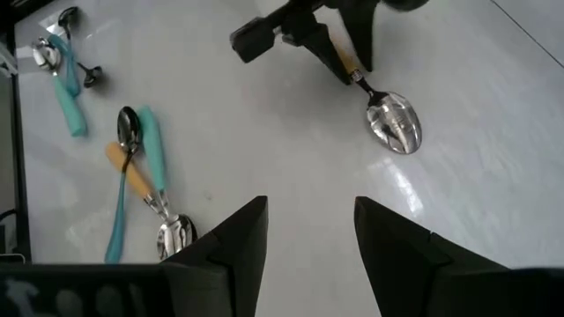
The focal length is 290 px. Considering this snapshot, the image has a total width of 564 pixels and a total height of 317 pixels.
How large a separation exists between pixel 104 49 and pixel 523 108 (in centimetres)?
50.6

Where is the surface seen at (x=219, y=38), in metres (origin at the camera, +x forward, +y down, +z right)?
(0.359, -0.155, -0.082)

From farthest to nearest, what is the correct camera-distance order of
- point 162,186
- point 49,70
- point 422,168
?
point 49,70 → point 162,186 → point 422,168

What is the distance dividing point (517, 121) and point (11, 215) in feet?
1.83

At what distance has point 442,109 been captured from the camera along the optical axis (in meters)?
0.27

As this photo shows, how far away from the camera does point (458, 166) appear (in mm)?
247

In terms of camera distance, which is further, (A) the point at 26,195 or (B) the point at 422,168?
(A) the point at 26,195

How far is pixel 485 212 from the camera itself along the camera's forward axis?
23.2cm

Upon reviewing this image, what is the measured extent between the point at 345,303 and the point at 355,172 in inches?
4.48

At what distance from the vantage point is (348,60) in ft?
0.99

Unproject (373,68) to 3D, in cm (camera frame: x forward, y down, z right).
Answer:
(29.5, -9.6, 9.2)

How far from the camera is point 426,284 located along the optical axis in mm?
61

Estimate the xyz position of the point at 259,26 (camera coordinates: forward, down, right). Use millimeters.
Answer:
(224, -105, -20)

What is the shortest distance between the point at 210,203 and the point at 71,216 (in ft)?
0.58

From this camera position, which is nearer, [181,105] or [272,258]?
[272,258]

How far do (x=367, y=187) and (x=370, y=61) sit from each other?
12.4 cm

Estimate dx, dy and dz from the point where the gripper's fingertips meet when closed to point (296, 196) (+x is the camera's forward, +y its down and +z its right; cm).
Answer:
(16.4, 1.6, 0.0)

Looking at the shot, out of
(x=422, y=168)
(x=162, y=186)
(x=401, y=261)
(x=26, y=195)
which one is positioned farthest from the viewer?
(x=26, y=195)

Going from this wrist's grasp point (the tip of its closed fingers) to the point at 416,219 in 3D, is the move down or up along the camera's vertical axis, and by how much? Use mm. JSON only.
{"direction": "down", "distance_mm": 32}

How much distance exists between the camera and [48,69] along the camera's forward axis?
41.2 centimetres

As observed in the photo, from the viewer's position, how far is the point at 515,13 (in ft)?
0.91

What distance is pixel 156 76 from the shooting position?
0.36 metres

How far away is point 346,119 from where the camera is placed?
0.28 metres

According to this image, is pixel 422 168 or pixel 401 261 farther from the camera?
pixel 422 168

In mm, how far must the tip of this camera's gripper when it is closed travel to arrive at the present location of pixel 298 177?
170

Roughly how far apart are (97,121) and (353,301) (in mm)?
366

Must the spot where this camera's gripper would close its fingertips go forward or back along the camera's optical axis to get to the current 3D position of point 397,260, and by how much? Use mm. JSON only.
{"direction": "back", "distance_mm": 35}
